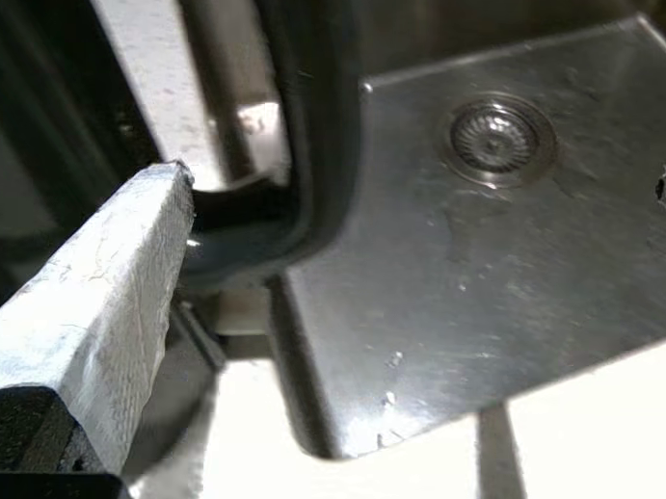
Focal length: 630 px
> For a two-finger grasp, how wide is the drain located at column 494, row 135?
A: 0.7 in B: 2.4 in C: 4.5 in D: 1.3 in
C
